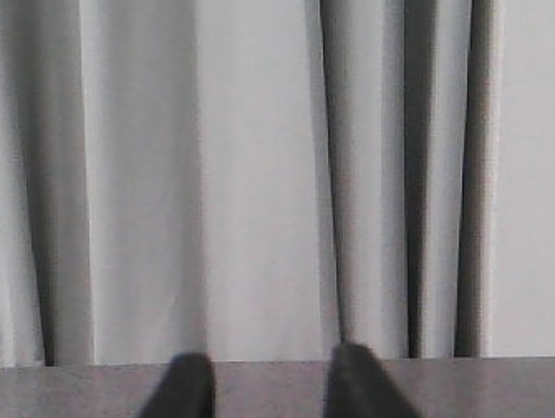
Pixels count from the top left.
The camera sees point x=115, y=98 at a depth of 0.76 metres.
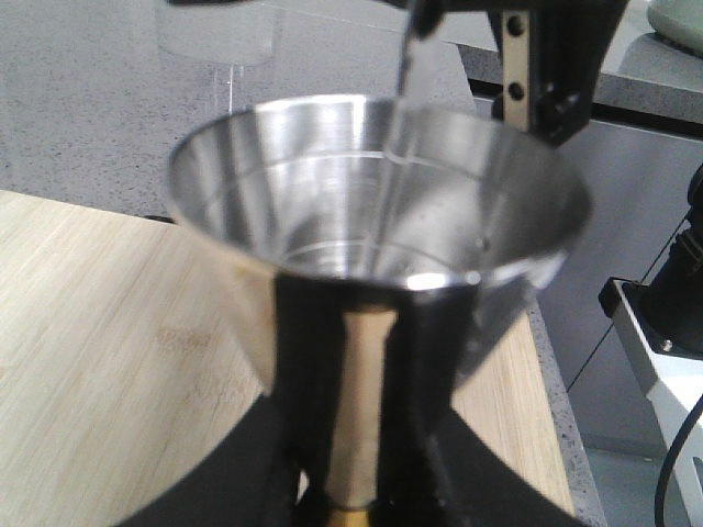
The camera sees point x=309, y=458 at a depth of 0.07 metres.
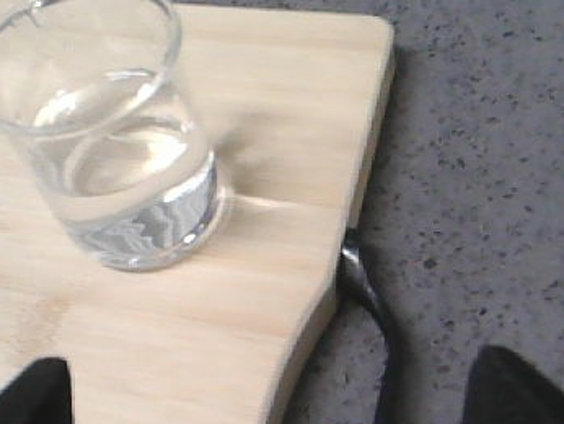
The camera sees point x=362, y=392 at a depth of 0.20 metres.
